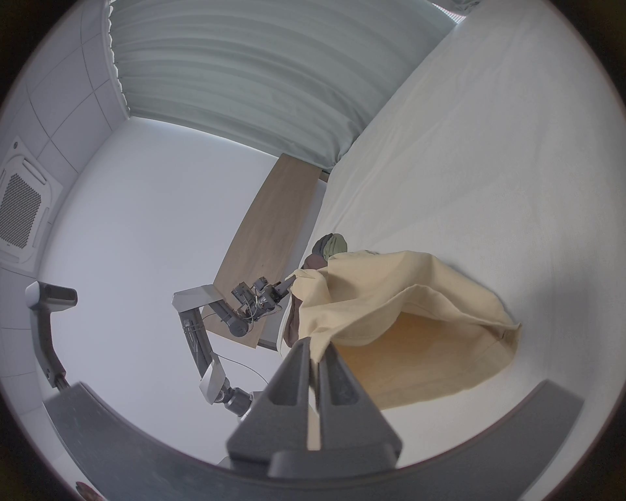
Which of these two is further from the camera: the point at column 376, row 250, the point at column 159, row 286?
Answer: In this photo, of the point at column 376, row 250 and the point at column 159, row 286, the more distant one is the point at column 159, row 286.
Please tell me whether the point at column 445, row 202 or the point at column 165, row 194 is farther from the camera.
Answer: Between the point at column 165, row 194 and the point at column 445, row 202, the one that lies farther from the camera is the point at column 165, row 194.
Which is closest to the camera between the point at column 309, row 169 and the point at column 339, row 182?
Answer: Comparing how far the point at column 309, row 169 and the point at column 339, row 182 are from the camera, the nearer is the point at column 339, row 182.
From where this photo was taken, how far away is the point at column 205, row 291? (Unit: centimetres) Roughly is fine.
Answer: The distance between the lens and the point at column 205, row 291 is 45 cm.
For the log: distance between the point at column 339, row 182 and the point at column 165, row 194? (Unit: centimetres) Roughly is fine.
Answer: The direct distance between the point at column 339, row 182 and the point at column 165, row 194 works out to 133 cm.
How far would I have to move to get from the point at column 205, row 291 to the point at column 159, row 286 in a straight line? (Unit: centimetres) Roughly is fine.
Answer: The segment joining the point at column 205, row 291 and the point at column 159, row 286 has a length of 84 cm.
